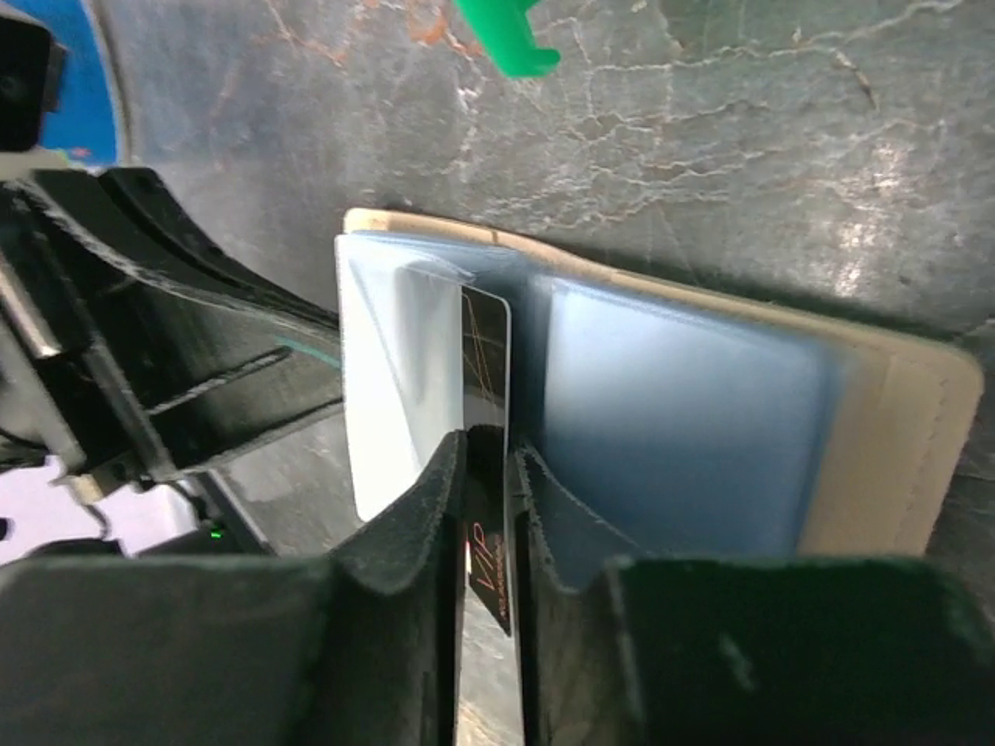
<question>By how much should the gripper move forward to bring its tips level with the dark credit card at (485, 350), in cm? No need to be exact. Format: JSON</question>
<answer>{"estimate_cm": 1}</answer>
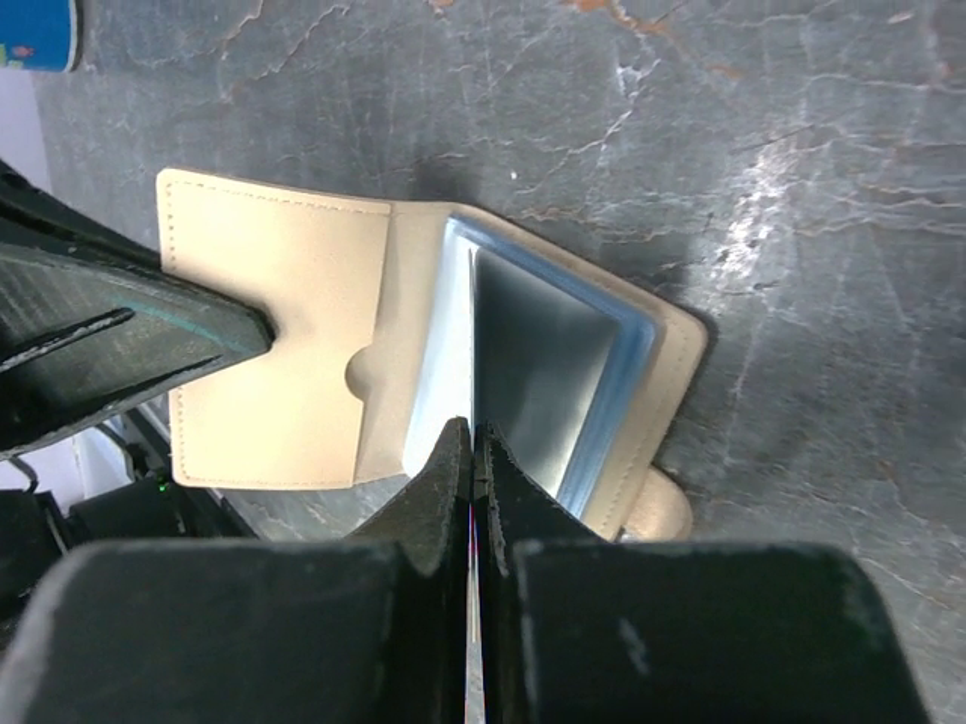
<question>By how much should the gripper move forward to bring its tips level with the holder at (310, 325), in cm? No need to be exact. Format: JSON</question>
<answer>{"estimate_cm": 4}</answer>
